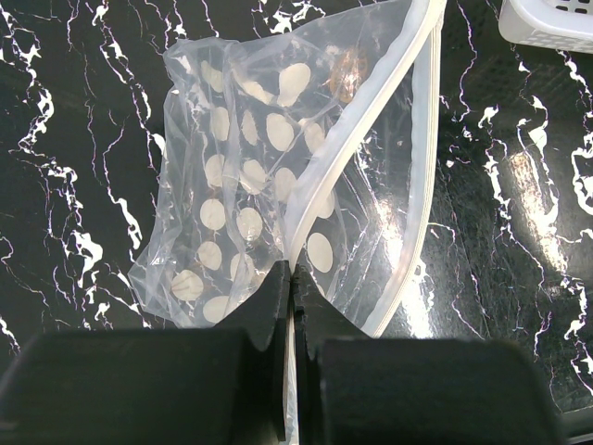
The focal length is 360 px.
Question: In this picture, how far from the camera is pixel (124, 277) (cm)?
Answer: 36.3

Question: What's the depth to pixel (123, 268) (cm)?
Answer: 36.2

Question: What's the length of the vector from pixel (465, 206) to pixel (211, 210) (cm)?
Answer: 23.7

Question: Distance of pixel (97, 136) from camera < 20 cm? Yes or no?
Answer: no

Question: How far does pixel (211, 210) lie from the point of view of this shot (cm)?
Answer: 34.7

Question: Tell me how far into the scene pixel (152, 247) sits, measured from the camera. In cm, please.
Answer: 35.8

